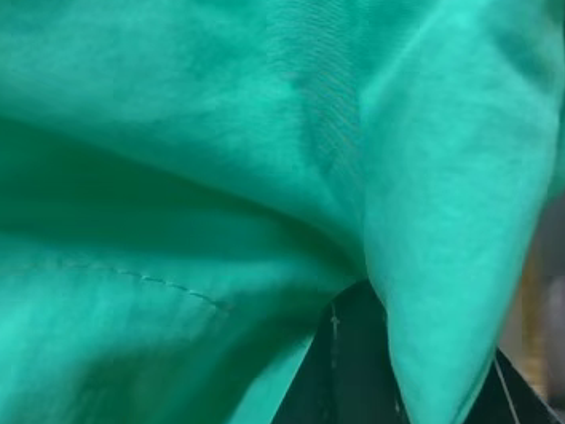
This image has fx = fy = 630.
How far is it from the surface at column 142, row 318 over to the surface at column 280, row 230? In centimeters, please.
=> ~2.3 cm
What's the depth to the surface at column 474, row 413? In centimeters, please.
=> ~6.1 cm
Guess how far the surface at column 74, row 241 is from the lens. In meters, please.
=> ~0.086 m
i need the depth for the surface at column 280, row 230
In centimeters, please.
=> ~9.1 cm
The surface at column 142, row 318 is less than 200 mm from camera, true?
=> Yep
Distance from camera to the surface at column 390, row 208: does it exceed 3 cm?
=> Yep
